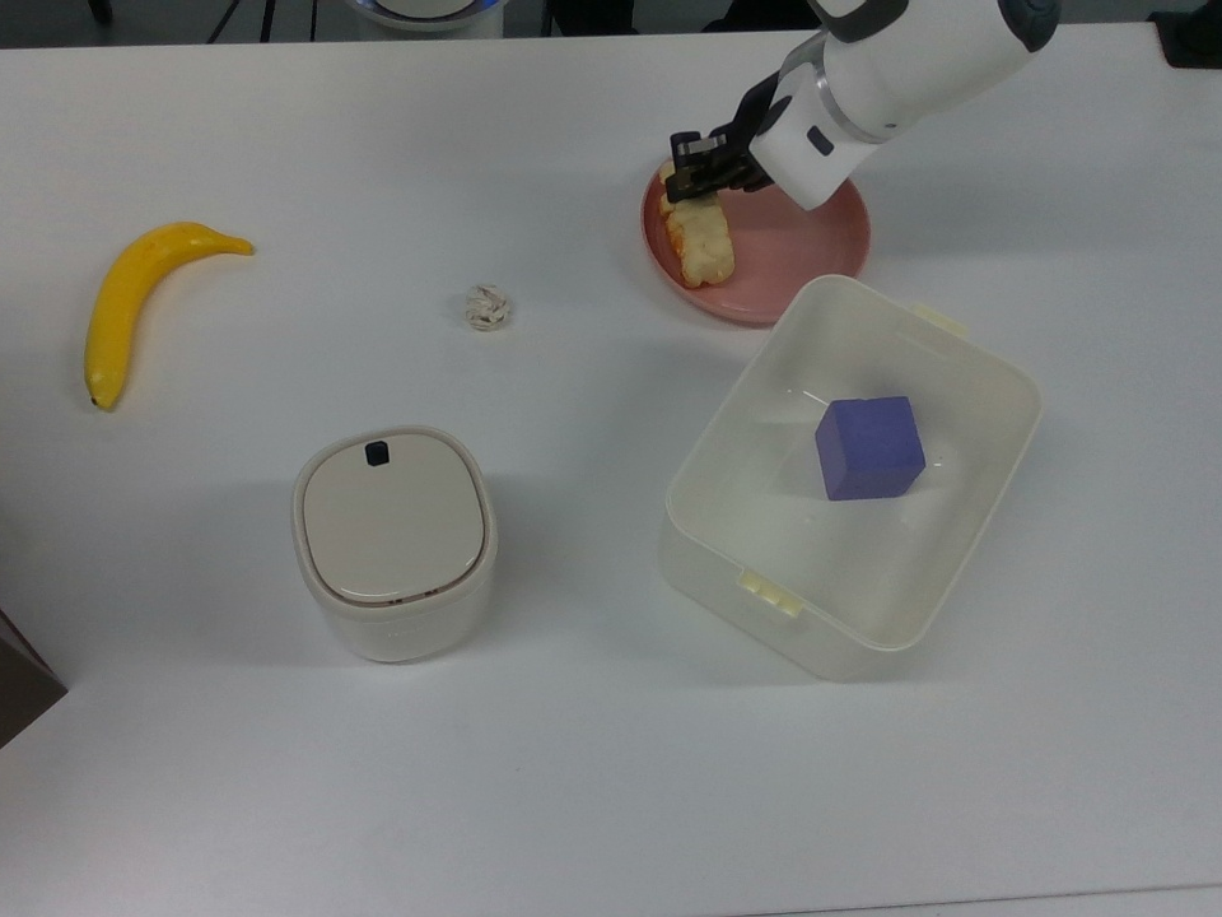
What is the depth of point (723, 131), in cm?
85.7
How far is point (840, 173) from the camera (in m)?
0.770
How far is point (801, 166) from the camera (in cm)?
76.0
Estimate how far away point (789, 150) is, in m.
0.756
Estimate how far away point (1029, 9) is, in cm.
65.3
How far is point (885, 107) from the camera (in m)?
0.737
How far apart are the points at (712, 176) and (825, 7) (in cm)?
20.7
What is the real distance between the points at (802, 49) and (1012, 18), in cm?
15.9
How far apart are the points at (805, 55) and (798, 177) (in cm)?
8.6
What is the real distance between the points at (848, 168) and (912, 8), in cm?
11.8
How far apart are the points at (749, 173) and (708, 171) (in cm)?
3.2
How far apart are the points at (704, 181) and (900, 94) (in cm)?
22.0
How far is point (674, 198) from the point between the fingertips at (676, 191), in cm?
1.4
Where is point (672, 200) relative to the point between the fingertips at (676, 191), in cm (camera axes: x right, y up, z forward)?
-0.5, -1.0, -1.1
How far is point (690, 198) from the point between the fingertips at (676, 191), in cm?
1.7
